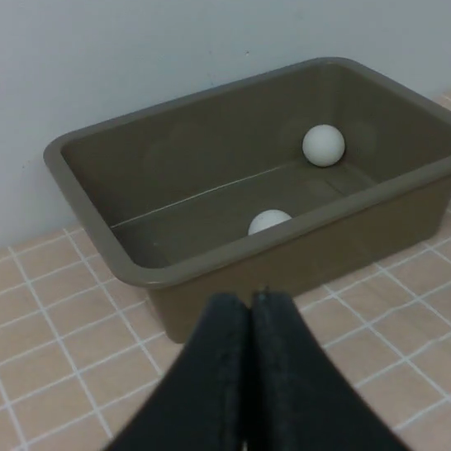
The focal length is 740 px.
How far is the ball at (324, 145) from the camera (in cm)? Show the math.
Physical size ≈ 3.9 cm
Endpoints: (302, 145), (344, 145)
Apparent size = 344 − 302 = 42 px
Depth = focal length × physical size ÷ apparent size = 740 × 3.9 ÷ 42 = 68.7 cm
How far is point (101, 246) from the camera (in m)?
0.49
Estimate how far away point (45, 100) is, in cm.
61.8
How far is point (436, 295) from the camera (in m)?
0.55
